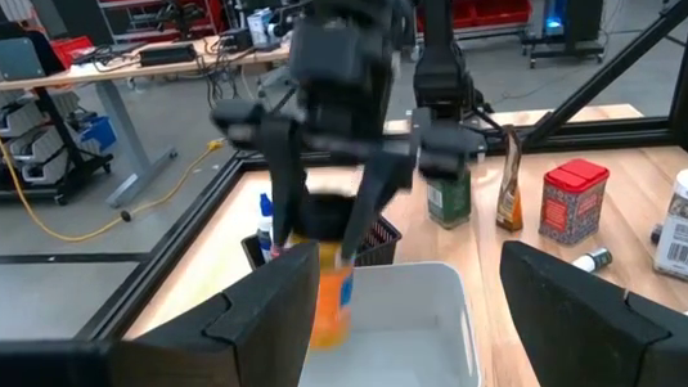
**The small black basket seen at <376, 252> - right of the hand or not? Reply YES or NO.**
NO

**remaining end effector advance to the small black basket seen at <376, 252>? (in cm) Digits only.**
29.7

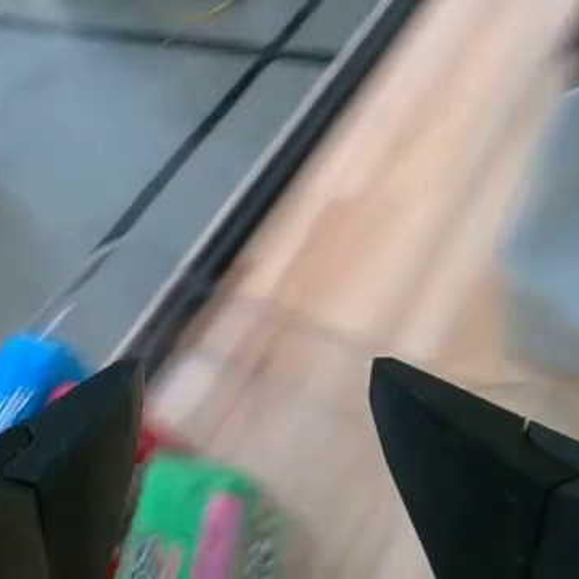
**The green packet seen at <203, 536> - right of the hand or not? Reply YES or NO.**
NO

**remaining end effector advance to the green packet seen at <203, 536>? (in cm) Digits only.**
3.3

